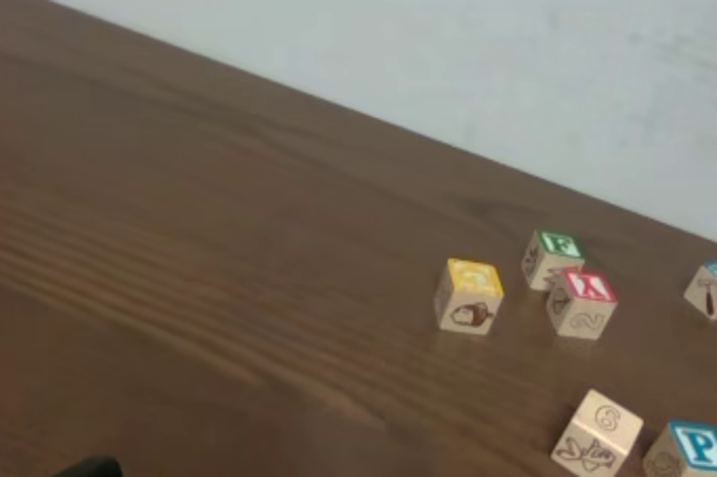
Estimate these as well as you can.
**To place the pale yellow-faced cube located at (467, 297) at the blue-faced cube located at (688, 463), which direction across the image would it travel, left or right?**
right

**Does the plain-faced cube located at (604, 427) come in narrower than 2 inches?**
yes

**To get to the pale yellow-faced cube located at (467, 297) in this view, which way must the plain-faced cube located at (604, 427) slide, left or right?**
left

